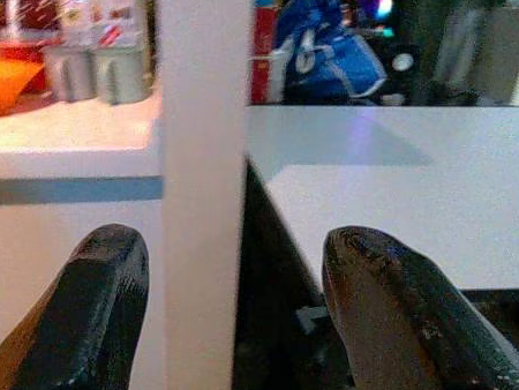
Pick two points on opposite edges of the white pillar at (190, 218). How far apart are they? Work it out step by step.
Physical size ≈ 9.5 cm
Endpoints: (162, 218), (240, 218)
Size in the image = 240 - 162 = 78 px
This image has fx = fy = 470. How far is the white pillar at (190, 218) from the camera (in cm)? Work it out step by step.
Distance = focal length × physical size / size in the image = 470 × 9.5 / 78 = 57.2 cm
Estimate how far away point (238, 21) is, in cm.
46.1
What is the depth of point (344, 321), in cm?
9.6
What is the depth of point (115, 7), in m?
0.769
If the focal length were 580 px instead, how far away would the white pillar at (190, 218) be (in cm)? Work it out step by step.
Distance = focal length × physical size / size in the image = 580 × 9.5 / 78 = 70.6 cm
